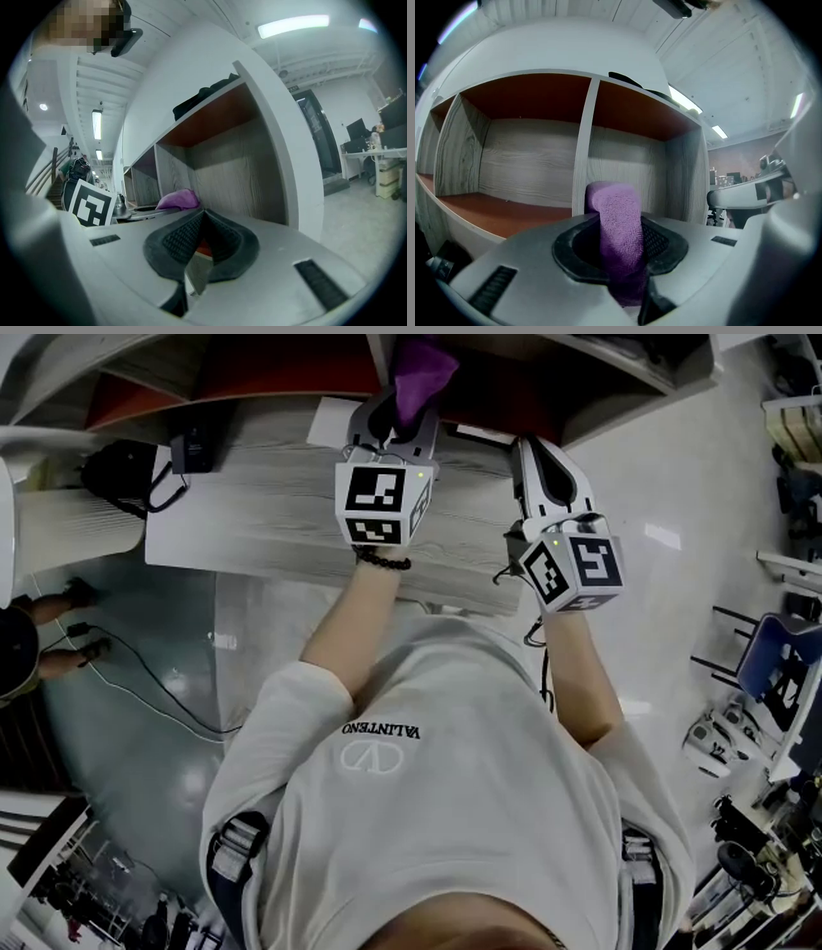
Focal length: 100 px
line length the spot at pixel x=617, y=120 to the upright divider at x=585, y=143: 14.5 cm.
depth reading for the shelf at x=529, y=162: 17.2 cm.
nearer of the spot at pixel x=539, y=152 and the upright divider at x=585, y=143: The upright divider at x=585, y=143.
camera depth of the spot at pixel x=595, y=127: 23.5 cm.
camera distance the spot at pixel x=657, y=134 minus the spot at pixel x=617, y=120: 5.3 cm.
